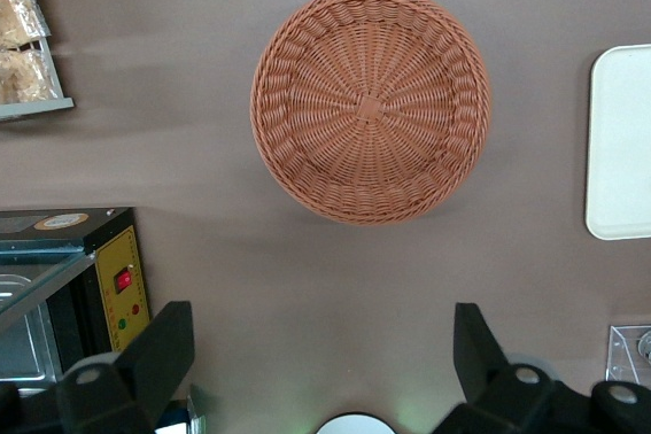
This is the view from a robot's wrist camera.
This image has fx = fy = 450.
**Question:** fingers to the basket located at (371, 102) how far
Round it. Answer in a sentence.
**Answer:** The straight-line distance between the gripper tips and the basket located at (371, 102) is 44 centimeters.

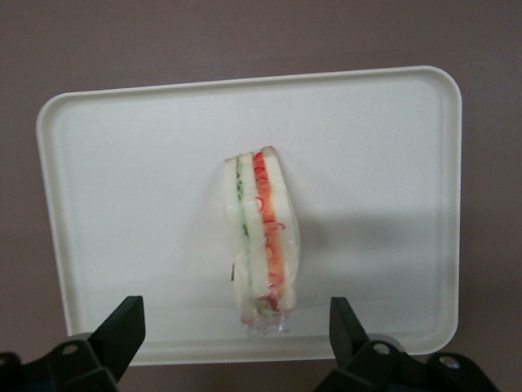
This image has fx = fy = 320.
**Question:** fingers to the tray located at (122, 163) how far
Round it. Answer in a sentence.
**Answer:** The straight-line distance between the gripper tips and the tray is 20 centimeters.

